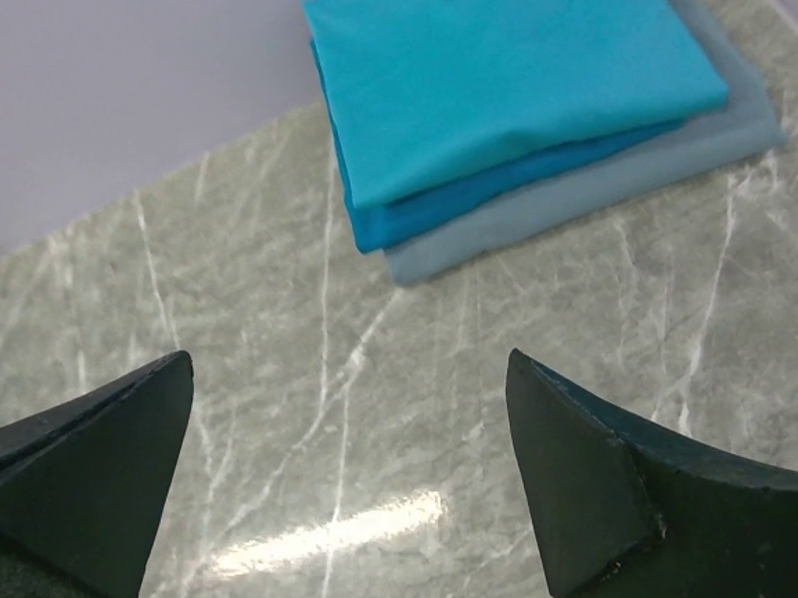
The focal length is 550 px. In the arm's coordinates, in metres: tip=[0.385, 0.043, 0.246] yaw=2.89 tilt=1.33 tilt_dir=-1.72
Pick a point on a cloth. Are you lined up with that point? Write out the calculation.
Cloth: at (460, 74)
Spot straight below the gripper: (504, 470)
Offset right in the image: about 0.014 m (measured in the arm's xy plane; from this camera angle, the point appears left of the landing spot)
Offset up in the image: about 0.237 m
Image right, in the arm's axes = (cos(yaw), sin(yaw)) = (cos(2.89), sin(2.89)) = (-0.969, 0.249)
Image up, in the arm's axes = (-sin(yaw), cos(yaw)) = (-0.249, -0.969)
Move = offset right * image right + offset up * image up = 0.014 * (-0.969, 0.249) + 0.237 * (-0.249, -0.969) = (-0.073, -0.226) m
New position = tip + move = (0.385, 0.043) + (-0.073, -0.226) = (0.312, -0.183) m
Length of the move = sqrt((-0.073)^2 + (-0.226)^2) = 0.237 m
Lined up (within 0.02 m)? 0.237 >= 0.02, so no
